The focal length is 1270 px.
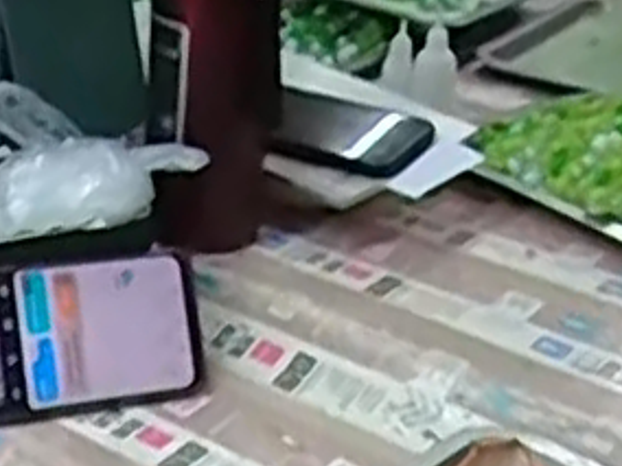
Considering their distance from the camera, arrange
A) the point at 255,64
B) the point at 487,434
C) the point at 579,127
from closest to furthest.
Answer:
1. the point at 487,434
2. the point at 255,64
3. the point at 579,127

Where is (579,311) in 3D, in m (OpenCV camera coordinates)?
(0.151, 0.045, 0.719)

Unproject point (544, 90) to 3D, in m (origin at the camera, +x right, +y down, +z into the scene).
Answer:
(0.190, -0.116, 1.036)

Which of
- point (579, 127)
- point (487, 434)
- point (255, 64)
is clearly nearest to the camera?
point (487, 434)

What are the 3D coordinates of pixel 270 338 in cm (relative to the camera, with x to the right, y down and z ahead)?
(-2.2, 5.8, 69.3)

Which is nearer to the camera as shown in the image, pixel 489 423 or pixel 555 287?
pixel 489 423

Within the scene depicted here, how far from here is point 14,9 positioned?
686 mm

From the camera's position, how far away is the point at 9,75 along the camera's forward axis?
0.700 meters

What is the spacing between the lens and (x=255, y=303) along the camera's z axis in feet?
2.336

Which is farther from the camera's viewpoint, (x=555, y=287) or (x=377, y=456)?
(x=555, y=287)

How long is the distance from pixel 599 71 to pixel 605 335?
503 mm

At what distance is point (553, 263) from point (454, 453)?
20.4 cm

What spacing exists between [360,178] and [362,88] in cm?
10.5

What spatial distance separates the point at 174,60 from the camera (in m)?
0.700

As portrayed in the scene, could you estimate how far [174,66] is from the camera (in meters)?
0.702

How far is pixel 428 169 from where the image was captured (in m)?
0.779

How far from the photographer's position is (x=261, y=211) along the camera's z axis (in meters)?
0.774

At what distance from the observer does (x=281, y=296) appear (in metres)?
0.711

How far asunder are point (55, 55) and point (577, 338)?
330 mm

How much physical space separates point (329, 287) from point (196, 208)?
0.301ft

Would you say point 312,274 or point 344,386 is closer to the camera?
point 344,386

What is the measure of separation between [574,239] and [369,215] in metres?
0.130

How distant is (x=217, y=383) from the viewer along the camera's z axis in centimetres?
66.3
